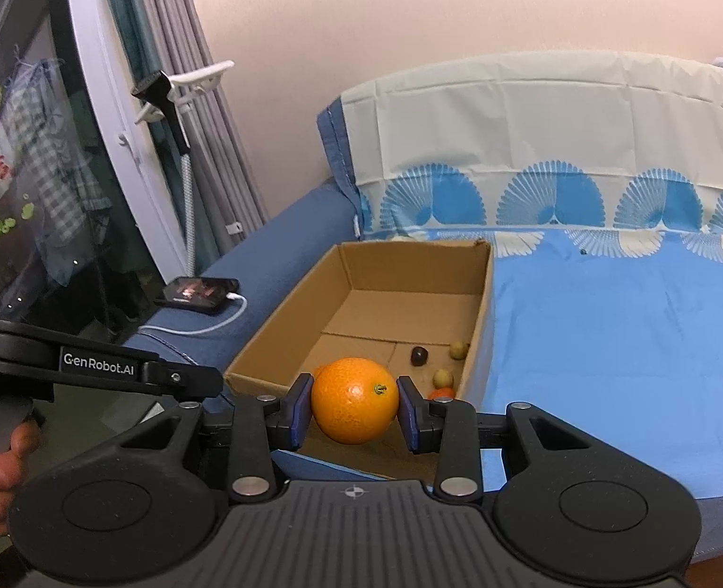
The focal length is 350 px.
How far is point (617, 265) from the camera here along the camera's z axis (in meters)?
0.566

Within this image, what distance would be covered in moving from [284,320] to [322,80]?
807mm

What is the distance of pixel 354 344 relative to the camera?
552 millimetres

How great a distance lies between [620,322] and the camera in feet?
1.493

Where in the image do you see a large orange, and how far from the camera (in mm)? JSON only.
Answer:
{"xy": [354, 399], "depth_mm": 115}

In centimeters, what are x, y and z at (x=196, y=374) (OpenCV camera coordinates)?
(-9.6, 4.7, 18.7)

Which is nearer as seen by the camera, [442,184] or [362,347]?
[362,347]

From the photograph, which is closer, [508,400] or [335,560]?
[335,560]

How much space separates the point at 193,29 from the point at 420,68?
81.7 centimetres

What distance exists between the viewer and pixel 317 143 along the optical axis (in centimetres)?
106.1

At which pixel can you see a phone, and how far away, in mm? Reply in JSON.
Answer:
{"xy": [196, 294], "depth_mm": 512}

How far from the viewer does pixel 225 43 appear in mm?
932

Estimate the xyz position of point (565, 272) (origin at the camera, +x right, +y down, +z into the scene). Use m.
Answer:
(0.392, -0.042, 0.600)

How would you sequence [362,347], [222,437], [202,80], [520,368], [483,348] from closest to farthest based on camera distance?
[222,437] → [483,348] → [520,368] → [362,347] → [202,80]

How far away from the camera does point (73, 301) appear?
1.328 m

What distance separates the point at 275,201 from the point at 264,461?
1.276 m

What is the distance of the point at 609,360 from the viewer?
40.8cm

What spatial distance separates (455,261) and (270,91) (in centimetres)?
88.0

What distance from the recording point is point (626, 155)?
0.590m
